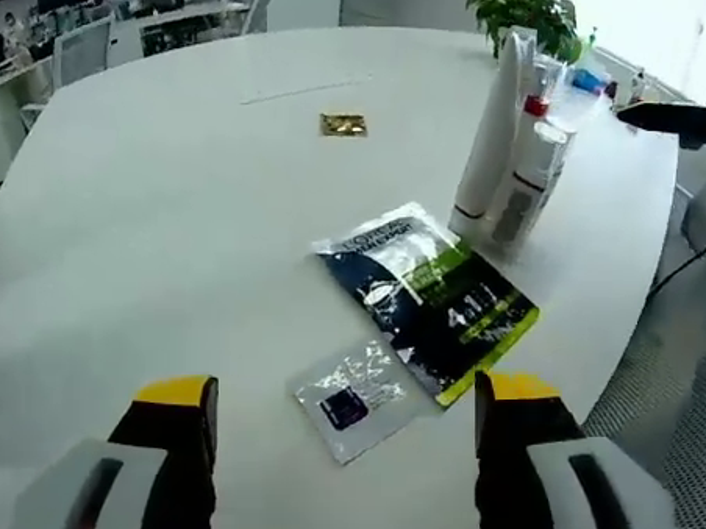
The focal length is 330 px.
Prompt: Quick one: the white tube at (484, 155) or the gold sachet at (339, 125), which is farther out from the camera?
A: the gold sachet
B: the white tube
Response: A

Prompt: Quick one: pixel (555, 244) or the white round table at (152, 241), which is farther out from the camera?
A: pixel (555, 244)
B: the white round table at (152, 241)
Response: A

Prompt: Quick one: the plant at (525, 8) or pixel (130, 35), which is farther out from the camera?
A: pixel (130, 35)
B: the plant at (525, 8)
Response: A

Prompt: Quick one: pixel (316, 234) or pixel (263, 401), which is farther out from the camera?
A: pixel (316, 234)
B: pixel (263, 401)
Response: A

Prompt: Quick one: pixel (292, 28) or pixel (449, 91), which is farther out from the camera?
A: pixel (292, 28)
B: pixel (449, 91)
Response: A

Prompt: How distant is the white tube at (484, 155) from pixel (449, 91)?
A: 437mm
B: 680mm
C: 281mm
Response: A

